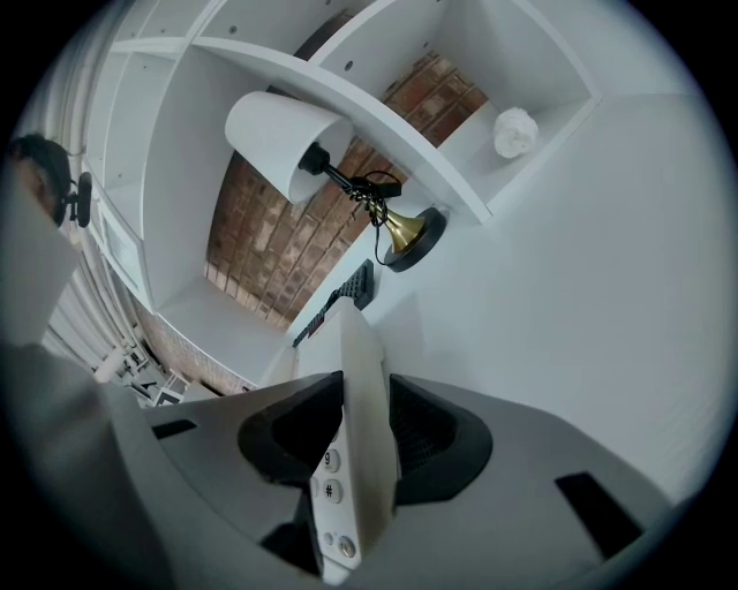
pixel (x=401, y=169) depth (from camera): 12.0 inches.
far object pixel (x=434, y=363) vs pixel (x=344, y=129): Pixel (x=344, y=129).
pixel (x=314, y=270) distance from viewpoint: 22.8 inches.
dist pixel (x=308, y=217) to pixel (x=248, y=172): 9.7 inches.
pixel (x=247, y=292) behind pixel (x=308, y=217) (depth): 7.2 inches.
